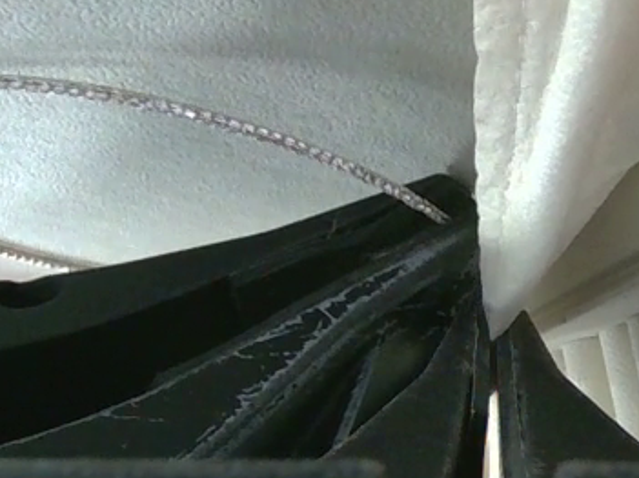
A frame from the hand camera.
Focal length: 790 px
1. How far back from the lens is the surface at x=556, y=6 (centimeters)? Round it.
8
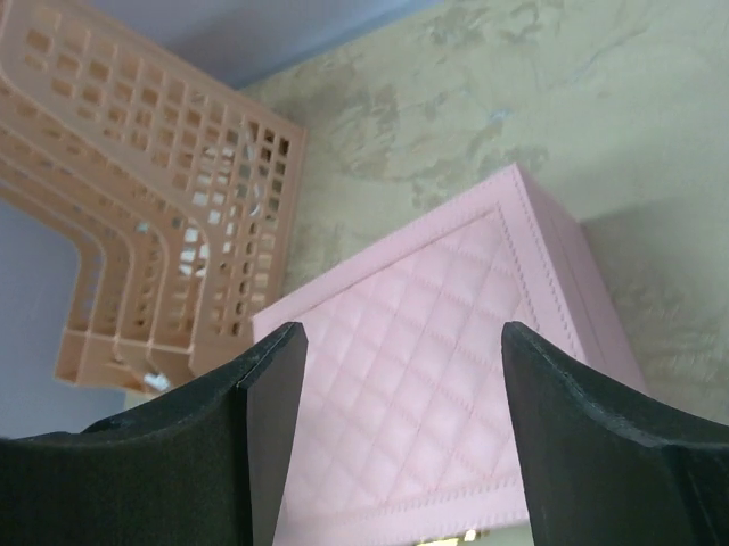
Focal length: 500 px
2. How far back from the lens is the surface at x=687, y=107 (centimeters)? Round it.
30
